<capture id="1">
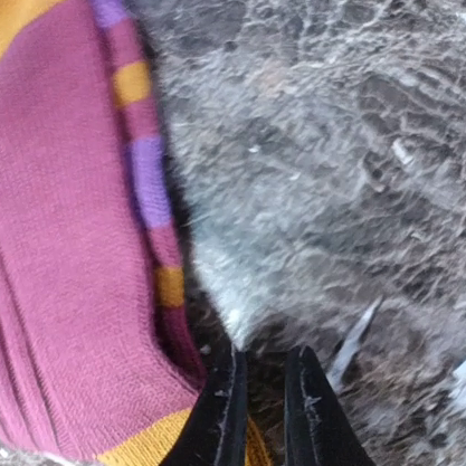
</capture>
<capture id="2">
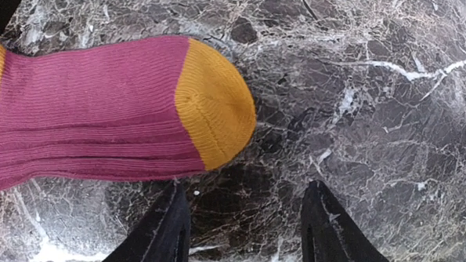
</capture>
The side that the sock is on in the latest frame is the left.
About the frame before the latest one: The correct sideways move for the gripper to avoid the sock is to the right.
